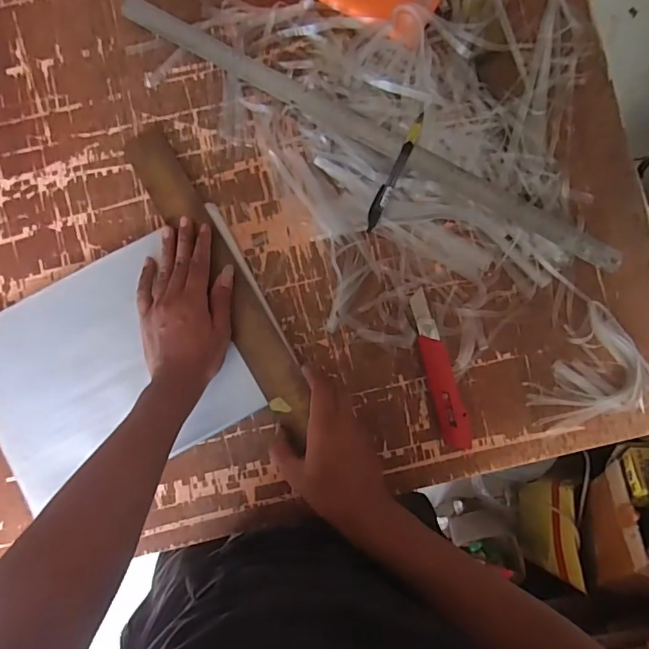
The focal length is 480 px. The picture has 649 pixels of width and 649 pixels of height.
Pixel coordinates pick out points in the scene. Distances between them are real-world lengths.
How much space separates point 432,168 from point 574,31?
0.760ft

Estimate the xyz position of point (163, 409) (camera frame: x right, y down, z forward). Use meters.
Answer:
(-0.153, 0.081, 0.456)

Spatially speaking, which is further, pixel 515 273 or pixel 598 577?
pixel 598 577

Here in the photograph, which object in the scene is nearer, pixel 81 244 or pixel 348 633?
pixel 348 633

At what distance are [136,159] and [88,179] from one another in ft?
0.200

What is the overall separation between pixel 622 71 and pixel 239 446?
123.0 cm

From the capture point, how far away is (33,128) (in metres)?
0.564

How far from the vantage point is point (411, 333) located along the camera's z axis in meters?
0.525

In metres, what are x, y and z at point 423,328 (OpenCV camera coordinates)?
(0.108, 0.005, 0.526)

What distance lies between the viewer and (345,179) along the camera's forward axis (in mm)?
545

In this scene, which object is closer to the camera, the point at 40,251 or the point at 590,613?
the point at 40,251

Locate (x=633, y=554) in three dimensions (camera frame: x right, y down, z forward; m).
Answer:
(0.560, 0.416, 0.871)

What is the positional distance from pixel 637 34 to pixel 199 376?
48.02 inches

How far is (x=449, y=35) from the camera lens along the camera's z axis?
0.541m

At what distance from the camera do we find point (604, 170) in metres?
0.553

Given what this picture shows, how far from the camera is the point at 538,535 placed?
1.221m

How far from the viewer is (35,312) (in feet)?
1.766

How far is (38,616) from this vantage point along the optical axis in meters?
0.334

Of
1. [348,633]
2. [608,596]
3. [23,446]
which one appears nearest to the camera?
[348,633]

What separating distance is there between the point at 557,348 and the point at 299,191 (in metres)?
0.342

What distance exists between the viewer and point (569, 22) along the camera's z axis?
547mm

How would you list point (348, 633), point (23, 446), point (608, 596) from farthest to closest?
1. point (608, 596)
2. point (23, 446)
3. point (348, 633)

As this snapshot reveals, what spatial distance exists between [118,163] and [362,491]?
455mm
